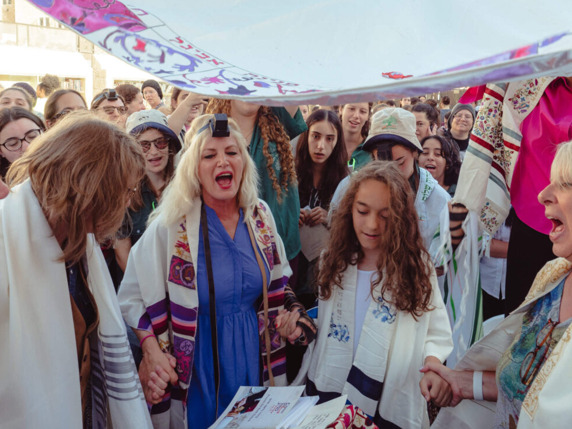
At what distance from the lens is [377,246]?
257 centimetres

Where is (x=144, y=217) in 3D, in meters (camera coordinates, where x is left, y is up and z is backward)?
(0.80, -0.02, -3.12)

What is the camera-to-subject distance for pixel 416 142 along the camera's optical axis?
11.7 feet

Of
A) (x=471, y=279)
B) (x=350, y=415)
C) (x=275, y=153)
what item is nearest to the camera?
(x=350, y=415)

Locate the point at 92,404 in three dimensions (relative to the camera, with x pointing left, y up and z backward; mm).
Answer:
(738, -727, -2111)

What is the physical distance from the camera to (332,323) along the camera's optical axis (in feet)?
8.28

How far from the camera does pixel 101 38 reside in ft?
3.68

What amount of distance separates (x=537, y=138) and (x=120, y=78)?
769 inches

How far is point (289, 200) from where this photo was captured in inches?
131

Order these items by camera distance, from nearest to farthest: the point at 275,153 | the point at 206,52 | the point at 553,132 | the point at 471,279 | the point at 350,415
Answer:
the point at 206,52, the point at 350,415, the point at 553,132, the point at 471,279, the point at 275,153

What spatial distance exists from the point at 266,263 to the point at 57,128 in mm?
1104

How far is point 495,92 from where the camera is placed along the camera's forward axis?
231 cm

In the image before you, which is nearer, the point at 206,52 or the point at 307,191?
the point at 206,52

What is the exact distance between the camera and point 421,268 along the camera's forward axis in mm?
2439

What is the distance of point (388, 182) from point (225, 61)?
158 cm

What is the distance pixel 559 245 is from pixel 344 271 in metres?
1.06

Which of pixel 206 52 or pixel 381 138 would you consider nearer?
pixel 206 52

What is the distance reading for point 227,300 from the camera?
2.46 m

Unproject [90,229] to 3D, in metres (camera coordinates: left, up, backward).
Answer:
(0.66, -0.05, -1.86)

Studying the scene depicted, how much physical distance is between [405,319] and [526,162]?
869mm

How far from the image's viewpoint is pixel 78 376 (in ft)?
6.00

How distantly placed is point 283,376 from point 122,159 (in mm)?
1329

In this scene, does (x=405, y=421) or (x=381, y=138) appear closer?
(x=405, y=421)
